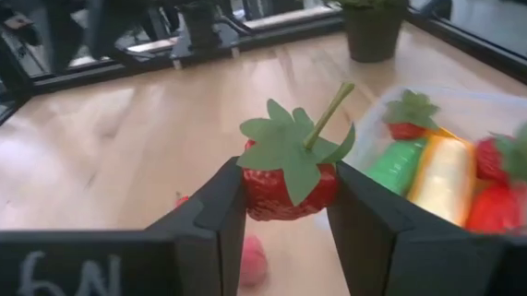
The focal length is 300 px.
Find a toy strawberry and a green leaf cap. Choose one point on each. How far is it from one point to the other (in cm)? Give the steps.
Toy strawberry: at (288, 159), depth ≈ 8.9 cm
Green leaf cap: at (520, 147), depth ≈ 19.2 cm
Gap across the image ≈ 16.2 cm
Depth gap = 19.2 - 8.9 = 10.3 cm
Total distance = √(gap across the image² + depth gap²) = √(16.2² + 10.3²) = 19.2 cm
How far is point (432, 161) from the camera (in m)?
0.218
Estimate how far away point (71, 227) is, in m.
0.278
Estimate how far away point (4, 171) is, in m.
0.378
